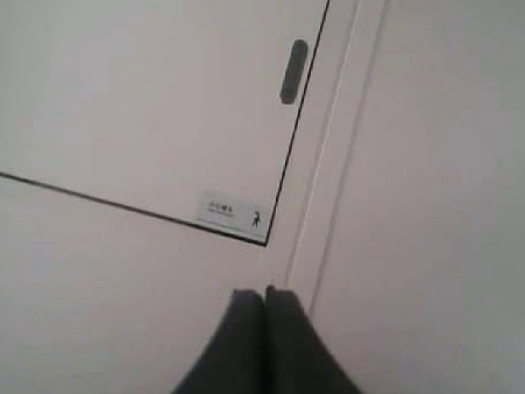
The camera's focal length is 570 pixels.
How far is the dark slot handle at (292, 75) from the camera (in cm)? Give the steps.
Real size ≈ 13.0 cm
Edges: (285, 104), (302, 40)
Size in pixels = √((302 - 285)² + (104 - 40)²) = 66 px
Distance = focal length × real size / size in pixels = 570 × 13.0 / 66 = 112.3 cm
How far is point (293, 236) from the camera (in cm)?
105.9
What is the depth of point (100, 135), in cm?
103.4
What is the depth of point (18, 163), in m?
1.01
